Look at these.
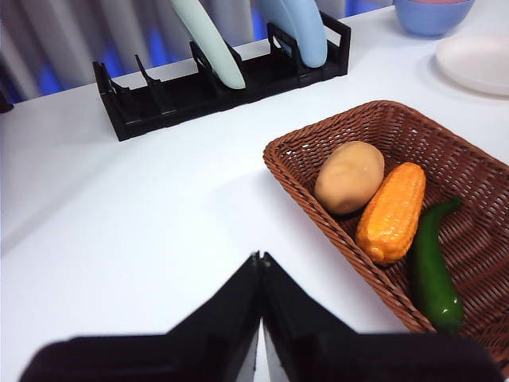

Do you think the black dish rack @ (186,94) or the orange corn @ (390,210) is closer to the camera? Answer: The orange corn
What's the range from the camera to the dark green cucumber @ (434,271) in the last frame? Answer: About 300 mm
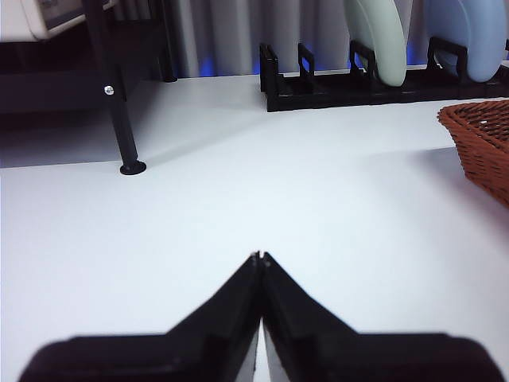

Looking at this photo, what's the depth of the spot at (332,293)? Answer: About 255 mm
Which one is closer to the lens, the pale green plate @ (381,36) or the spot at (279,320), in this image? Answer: The spot at (279,320)
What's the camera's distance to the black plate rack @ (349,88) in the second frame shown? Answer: About 581 mm
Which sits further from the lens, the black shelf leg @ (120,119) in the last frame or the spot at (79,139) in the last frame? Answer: The spot at (79,139) in the last frame
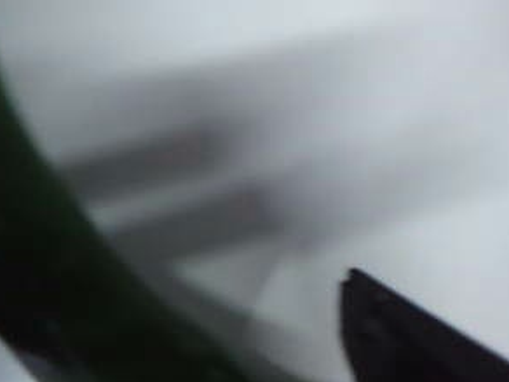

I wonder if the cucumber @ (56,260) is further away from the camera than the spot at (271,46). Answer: No
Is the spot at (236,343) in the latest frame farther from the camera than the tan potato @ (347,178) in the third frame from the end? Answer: No
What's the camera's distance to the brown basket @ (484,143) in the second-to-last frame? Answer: About 303 mm
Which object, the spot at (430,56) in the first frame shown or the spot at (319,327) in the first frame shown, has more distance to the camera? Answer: The spot at (430,56) in the first frame shown
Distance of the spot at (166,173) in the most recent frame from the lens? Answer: About 149 mm
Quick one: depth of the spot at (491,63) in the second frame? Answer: About 534 mm
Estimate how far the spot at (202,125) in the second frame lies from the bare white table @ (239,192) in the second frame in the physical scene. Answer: About 187 mm
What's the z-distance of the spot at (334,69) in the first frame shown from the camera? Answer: About 628 mm
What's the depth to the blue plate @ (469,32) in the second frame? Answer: About 523 mm
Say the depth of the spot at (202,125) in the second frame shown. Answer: About 517 mm
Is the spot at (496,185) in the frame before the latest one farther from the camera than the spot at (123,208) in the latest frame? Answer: Yes
